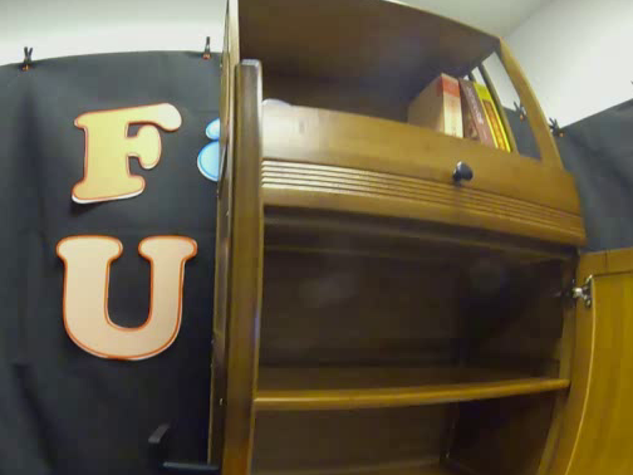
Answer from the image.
<question>Is the surface at column 123, row 103 less than 20in from the camera? True or false?</question>
<answer>False.</answer>
<question>The surface at column 476, row 174 is it farther from camera than the surface at column 440, row 425? True or false?</question>
<answer>False.</answer>
<question>The surface at column 368, row 132 or the surface at column 344, row 29, farther from camera? Reply in plain English.</question>
<answer>Between the surface at column 344, row 29 and the surface at column 368, row 132, the one that lies farther from the camera is the surface at column 344, row 29.</answer>
